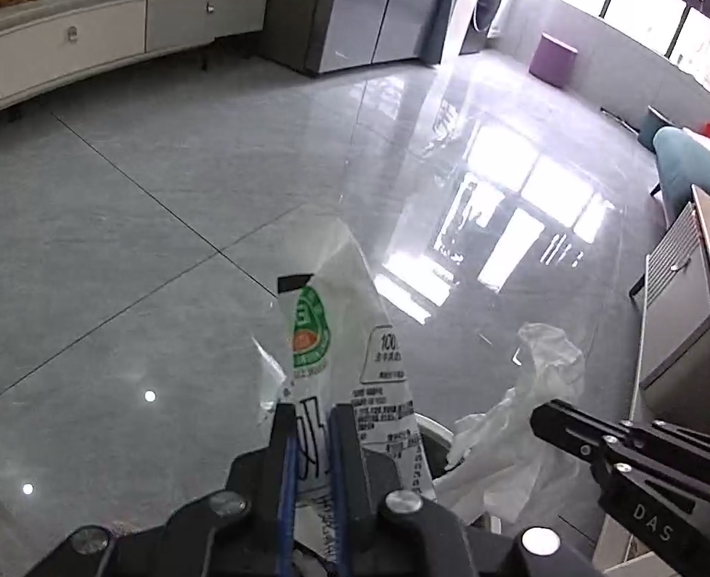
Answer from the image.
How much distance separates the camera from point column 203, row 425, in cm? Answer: 66.9 cm.
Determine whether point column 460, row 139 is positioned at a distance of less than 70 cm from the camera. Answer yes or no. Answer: No.
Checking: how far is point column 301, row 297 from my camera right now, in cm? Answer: 13.3 cm.
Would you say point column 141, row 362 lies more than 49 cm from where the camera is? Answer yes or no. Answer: Yes.
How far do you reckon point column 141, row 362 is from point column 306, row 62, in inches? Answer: 58.0 in.
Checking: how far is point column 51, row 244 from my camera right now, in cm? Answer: 82.8 cm.
